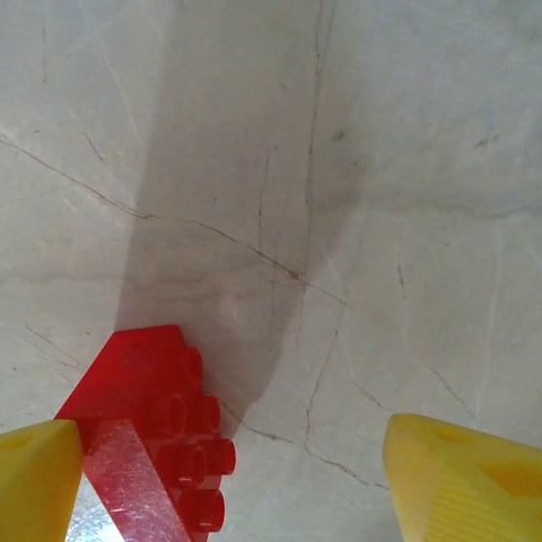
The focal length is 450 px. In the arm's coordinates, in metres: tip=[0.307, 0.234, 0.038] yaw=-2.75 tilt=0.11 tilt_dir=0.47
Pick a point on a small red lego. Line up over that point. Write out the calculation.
Small red lego: pixel (157, 457)
Where the gripper would land: (241, 360)
Offset right in the picture ≈ -0.016 m
Offset up in the picture ≈ -0.005 m
Picture right, in the arm's axes = (cos(yaw), sin(yaw)) = (cos(-2.75), sin(-2.75)) = (-0.924, -0.382)
Picture up, in the arm's axes = (-sin(yaw), cos(yaw)) = (0.382, -0.924)
Move = offset right * picture right + offset up * picture up = -0.016 * (-0.924, -0.382) + (-0.005) * (0.382, -0.924) = (0.013, 0.011) m
New position = tip + move = (0.307, 0.234) + (0.013, 0.011) = (0.320, 0.245) m
Length of the move = sqrt(0.013^2 + 0.011^2) = 0.017 m
Lined up before moving (within 0.02 m)? 0.017 < 0.02, so yes
